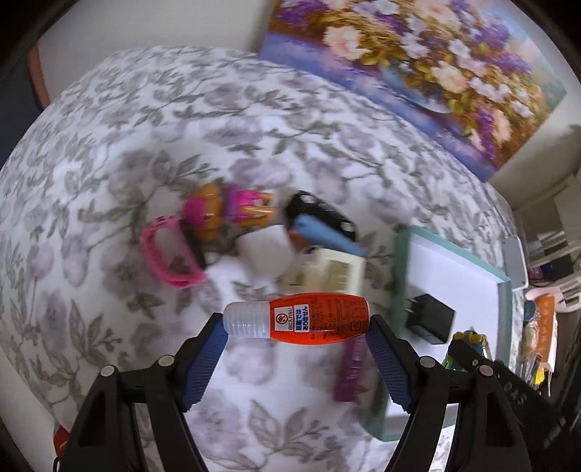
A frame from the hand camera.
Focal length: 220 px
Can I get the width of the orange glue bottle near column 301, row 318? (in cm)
My estimate is 2.5 centimetres.
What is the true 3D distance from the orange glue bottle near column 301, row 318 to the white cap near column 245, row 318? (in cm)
approx 2.7 centimetres
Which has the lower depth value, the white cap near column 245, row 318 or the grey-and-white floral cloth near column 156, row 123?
The white cap, it seems.
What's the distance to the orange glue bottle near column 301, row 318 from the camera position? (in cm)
It's about 10.5 centimetres away.
